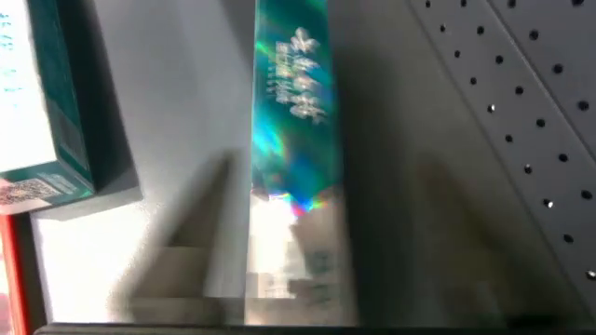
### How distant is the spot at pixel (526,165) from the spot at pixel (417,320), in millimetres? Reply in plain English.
In the real scene, the spot at pixel (417,320) and the spot at pixel (526,165) are separated by 131 mm, point to point.

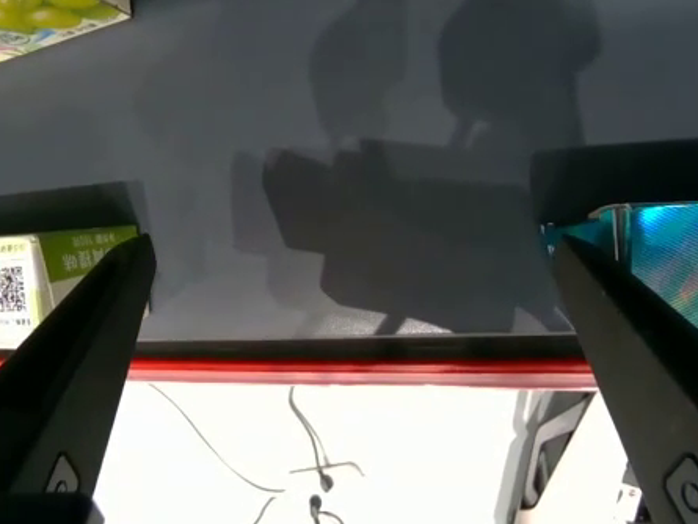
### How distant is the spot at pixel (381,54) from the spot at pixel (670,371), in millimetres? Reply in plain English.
In the real scene, the spot at pixel (670,371) and the spot at pixel (381,54) are separated by 121 mm, point to point.

